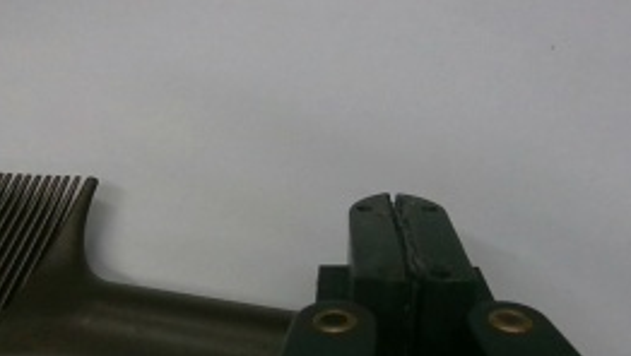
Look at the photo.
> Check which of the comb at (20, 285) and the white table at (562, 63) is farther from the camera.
The white table.
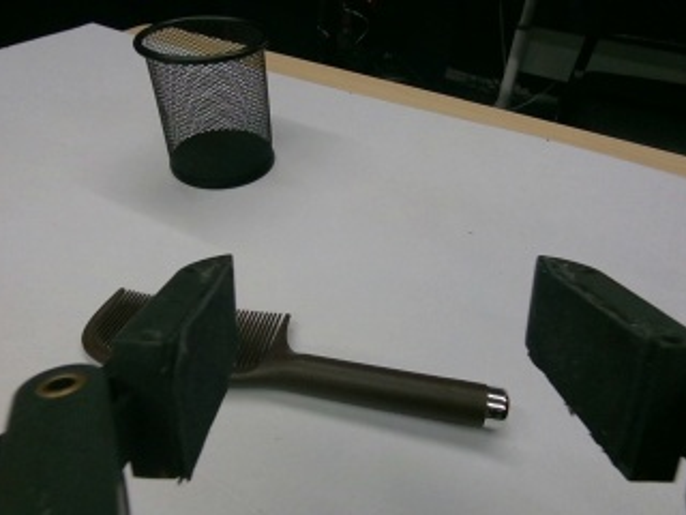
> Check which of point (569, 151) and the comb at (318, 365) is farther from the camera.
Point (569, 151).
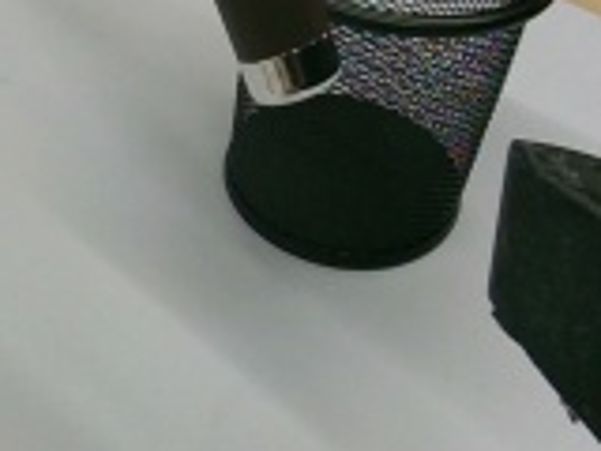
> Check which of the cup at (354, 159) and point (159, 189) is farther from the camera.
Point (159, 189).
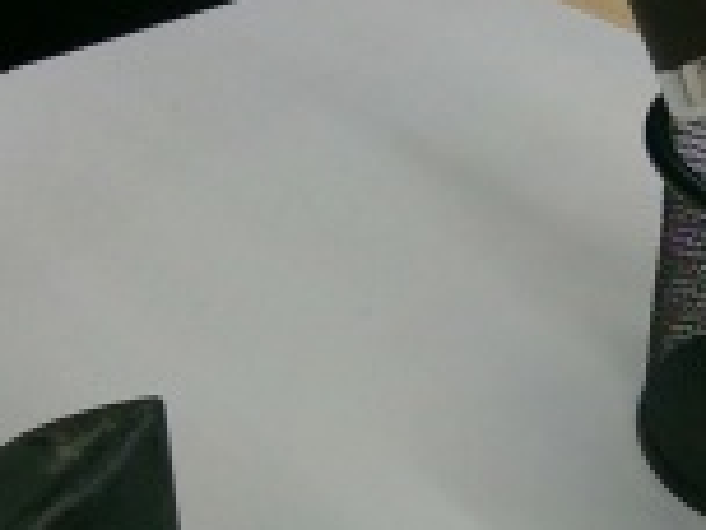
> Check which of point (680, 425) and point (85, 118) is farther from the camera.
Point (85, 118).
